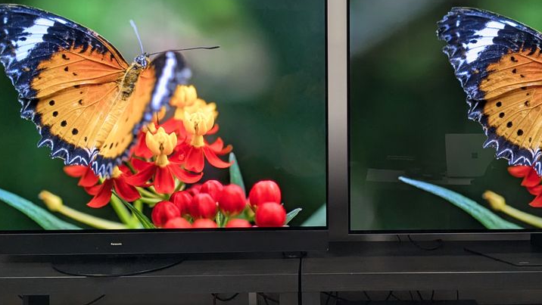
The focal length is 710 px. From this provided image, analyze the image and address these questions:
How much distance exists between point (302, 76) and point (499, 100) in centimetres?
62

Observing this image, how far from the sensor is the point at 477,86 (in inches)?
84.2

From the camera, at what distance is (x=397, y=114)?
2.17 m

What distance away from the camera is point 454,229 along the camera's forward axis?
2.21 meters

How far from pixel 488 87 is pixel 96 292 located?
133cm

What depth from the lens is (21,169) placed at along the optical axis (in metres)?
2.24

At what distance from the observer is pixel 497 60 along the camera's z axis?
2128 mm

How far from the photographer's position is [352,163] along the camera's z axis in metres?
2.20

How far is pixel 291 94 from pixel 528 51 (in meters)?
0.75

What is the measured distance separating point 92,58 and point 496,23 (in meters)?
1.24

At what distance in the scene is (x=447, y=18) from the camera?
212 cm

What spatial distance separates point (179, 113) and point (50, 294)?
642mm

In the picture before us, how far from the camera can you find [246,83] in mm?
2169

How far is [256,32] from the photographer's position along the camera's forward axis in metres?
2.15

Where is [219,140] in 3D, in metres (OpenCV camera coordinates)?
(-0.16, -0.04, 2.19)

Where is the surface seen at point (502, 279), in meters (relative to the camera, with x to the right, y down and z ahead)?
(0.68, 0.38, 2.06)

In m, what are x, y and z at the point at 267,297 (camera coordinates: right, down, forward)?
(-0.01, 0.52, 2.58)

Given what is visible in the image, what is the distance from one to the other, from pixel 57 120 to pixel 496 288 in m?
1.41
